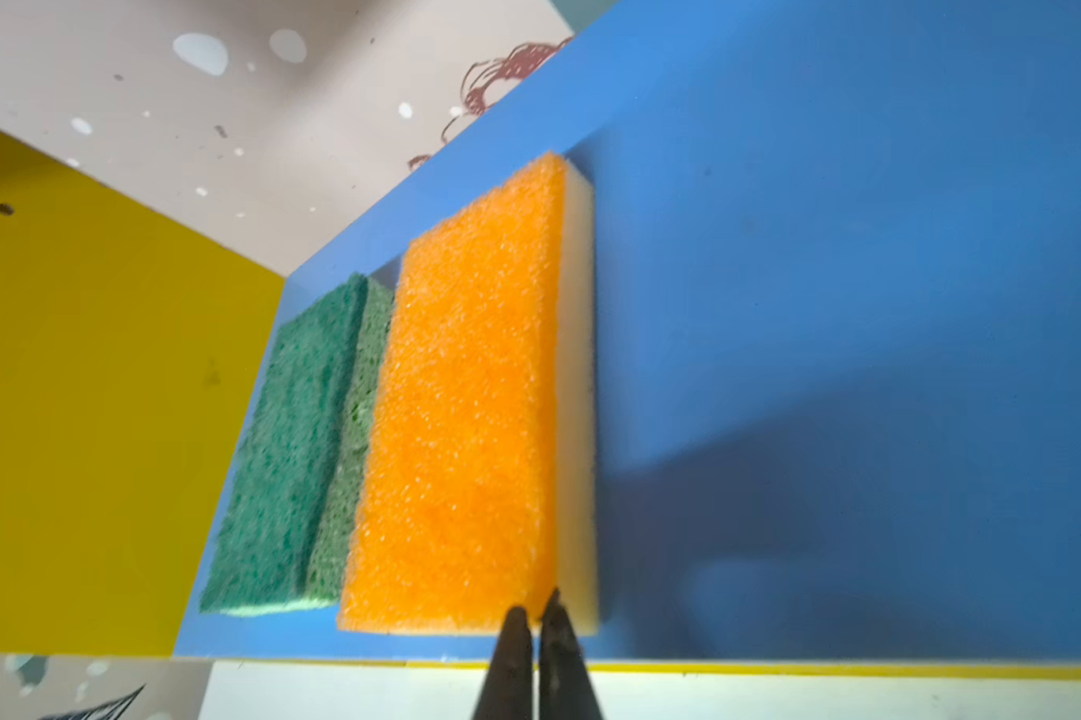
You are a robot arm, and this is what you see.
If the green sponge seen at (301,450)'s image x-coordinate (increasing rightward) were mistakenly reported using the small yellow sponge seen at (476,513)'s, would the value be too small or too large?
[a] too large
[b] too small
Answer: a
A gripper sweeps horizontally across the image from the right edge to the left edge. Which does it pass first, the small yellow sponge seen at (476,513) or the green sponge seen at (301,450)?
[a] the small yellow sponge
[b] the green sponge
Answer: a
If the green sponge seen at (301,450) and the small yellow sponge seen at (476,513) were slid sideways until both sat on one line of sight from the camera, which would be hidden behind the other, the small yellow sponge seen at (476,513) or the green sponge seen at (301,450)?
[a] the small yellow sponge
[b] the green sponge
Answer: b
